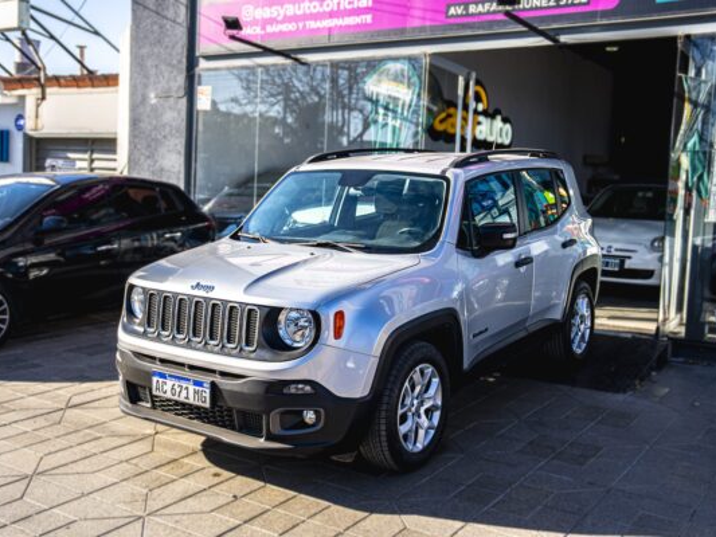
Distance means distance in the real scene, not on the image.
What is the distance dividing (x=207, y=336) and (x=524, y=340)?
2.73m

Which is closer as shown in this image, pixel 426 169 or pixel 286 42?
pixel 426 169

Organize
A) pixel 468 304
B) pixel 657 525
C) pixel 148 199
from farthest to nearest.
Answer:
1. pixel 148 199
2. pixel 468 304
3. pixel 657 525

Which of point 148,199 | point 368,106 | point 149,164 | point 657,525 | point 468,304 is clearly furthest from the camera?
point 149,164

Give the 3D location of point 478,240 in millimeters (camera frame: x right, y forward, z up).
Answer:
(805, 5244, 183)

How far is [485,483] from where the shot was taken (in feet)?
14.9

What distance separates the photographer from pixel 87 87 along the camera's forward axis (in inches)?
663

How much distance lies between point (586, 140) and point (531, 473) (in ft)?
55.6

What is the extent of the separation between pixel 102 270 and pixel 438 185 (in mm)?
4247

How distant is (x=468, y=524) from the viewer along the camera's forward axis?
4.03 metres

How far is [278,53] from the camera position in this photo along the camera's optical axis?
11.4 m

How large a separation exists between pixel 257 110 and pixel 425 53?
3.12 meters

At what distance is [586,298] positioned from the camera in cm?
736

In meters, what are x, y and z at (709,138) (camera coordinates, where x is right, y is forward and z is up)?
(3.51, 7.82, 1.29)

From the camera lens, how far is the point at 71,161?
57.1ft

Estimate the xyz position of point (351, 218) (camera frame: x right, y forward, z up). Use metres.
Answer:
(-0.05, 5.38, 0.34)

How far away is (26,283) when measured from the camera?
739 cm

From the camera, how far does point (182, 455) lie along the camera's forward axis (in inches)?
192

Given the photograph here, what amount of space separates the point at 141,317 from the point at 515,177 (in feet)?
9.94

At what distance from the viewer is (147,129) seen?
44.3 feet

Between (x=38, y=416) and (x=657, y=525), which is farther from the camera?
(x=38, y=416)

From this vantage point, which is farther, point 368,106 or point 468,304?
point 368,106

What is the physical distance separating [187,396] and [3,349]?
3808 millimetres
